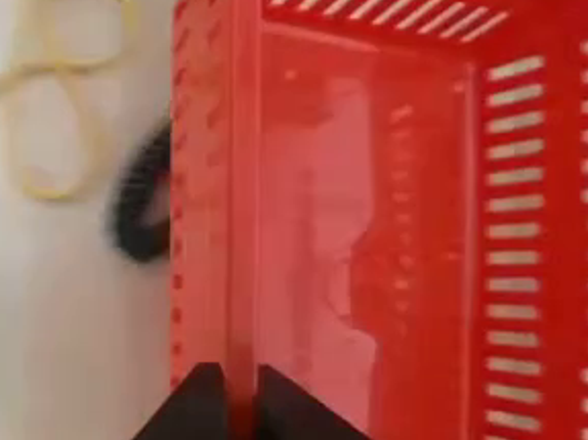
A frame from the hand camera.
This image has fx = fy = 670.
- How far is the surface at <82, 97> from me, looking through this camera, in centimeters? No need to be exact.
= 18
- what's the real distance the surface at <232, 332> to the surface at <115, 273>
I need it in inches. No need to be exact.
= 4
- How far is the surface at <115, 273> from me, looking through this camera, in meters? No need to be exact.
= 0.18
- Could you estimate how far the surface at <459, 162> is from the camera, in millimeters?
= 203
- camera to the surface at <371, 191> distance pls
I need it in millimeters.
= 191
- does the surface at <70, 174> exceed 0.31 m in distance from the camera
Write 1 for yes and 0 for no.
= 0
